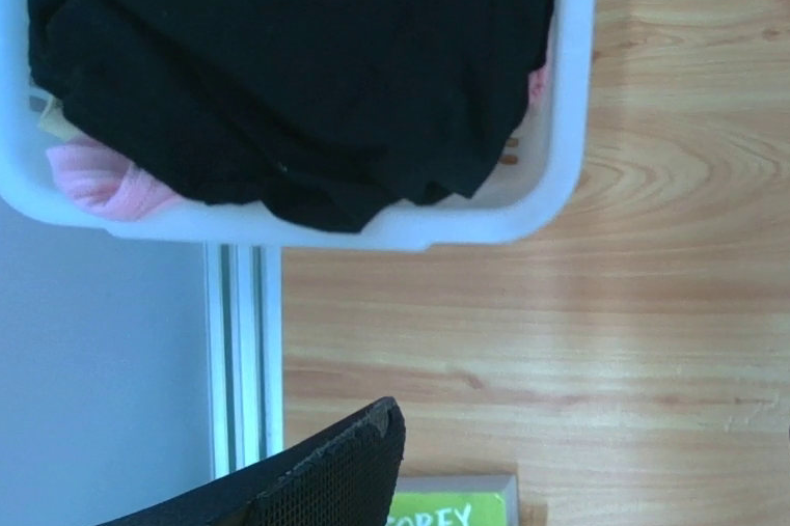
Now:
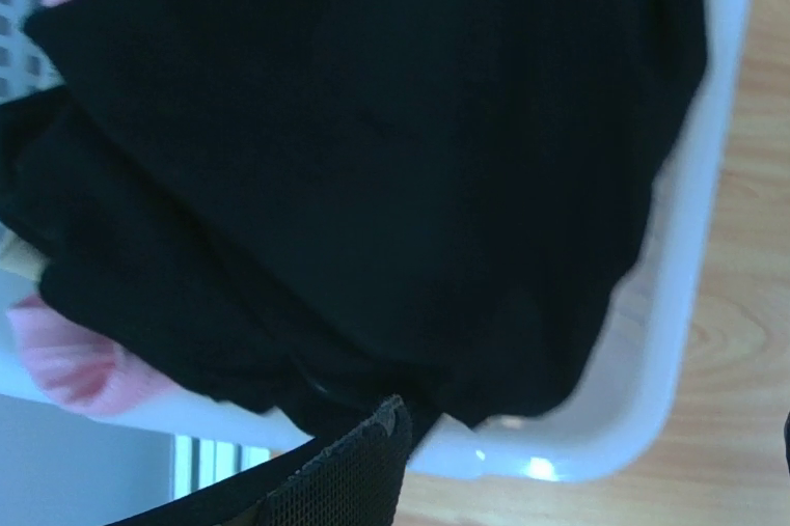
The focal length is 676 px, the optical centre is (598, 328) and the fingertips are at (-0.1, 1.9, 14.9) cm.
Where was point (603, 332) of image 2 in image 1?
[523, 119]
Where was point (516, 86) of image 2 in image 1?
out of view
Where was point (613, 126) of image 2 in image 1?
out of view
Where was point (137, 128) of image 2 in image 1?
out of view
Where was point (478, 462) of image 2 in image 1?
[426, 233]
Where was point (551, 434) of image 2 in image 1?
[486, 204]
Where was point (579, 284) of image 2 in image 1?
[494, 65]
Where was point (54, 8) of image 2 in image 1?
out of view
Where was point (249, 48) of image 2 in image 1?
out of view
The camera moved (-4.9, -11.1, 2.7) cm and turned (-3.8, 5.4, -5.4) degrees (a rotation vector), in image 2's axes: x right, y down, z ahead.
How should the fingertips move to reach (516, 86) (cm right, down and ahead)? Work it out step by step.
In image 1: out of view, so can't triangulate
Depth: about 23.2 cm
Right of the camera = (x - centre x) * depth / focal length = (516 - 598) * 23.2 / 676 = -2.8 cm
Down from the camera = (y - centre y) * depth / focal length = (86 - 328) * 23.2 / 676 = -8.3 cm
Offset = (right, down, depth) - fingertips = (-2.8, -8.3, 23.2) - (-0.1, 1.9, 14.9) = (-2.7, -10.2, 8.3) cm
Would the fingertips close on that exact spot? no
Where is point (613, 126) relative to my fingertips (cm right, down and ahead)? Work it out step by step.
In image 1: out of view, so can't triangulate
Depth: about 22.4 cm
Right of the camera = (x - centre x) * depth / focal length = (613 - 598) * 22.4 / 676 = 0.5 cm
Down from the camera = (y - centre y) * depth / focal length = (126 - 328) * 22.4 / 676 = -6.7 cm
Offset = (right, down, depth) - fingertips = (0.5, -6.7, 22.4) - (-0.1, 1.9, 14.9) = (0.6, -8.6, 7.5) cm
Would the fingertips close on that exact spot? no
